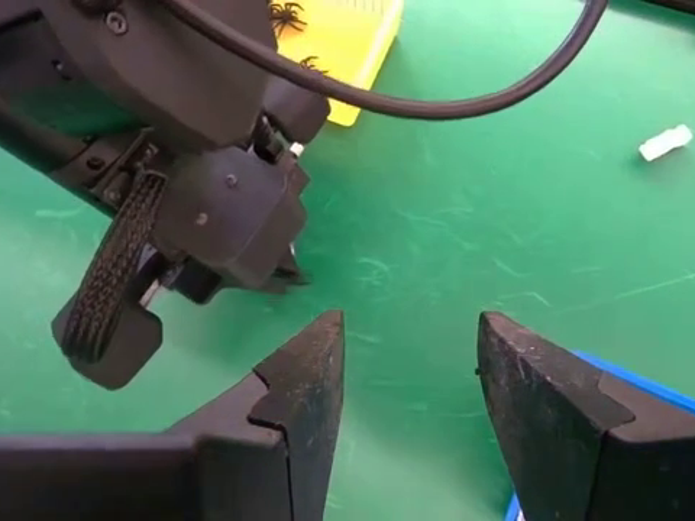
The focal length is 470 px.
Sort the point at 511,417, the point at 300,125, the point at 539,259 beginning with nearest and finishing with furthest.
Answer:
1. the point at 511,417
2. the point at 300,125
3. the point at 539,259

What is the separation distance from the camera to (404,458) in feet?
0.94

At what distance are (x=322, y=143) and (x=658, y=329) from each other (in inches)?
10.01

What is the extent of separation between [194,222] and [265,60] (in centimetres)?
8.5

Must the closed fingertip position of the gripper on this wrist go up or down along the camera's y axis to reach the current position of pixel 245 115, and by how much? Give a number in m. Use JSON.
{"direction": "up", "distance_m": 0.065}

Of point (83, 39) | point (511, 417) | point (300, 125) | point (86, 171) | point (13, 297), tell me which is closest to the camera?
point (511, 417)

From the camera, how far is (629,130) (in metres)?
0.31

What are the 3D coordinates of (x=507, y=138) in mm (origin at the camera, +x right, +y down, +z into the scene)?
(112, -85, 323)

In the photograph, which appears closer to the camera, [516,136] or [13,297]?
[516,136]

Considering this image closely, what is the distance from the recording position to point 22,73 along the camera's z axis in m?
0.14

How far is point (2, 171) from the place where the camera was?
38.1cm

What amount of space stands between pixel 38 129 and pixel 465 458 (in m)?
0.27

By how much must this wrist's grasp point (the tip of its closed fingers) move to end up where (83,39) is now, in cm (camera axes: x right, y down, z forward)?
(-8.4, -7.3, 1.4)

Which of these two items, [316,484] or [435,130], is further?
[435,130]

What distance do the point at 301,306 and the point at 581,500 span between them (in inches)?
10.35

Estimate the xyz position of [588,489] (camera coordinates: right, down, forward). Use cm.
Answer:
(3.2, 3.1, 6.1)

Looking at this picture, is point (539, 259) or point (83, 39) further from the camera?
point (539, 259)

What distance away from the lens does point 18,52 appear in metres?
0.14

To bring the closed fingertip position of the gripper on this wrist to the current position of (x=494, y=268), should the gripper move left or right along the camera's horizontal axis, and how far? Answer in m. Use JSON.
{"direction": "right", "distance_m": 0.078}

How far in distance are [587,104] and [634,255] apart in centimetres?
11.1

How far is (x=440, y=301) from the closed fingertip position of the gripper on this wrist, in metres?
0.20

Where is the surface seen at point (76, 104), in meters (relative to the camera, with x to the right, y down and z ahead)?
(-0.081, -0.047, 0.147)

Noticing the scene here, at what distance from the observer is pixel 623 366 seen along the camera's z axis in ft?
0.91

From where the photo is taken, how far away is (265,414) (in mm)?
63

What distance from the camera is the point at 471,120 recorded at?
0.33 metres

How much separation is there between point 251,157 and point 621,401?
0.17 metres

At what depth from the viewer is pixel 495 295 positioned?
0.984 ft
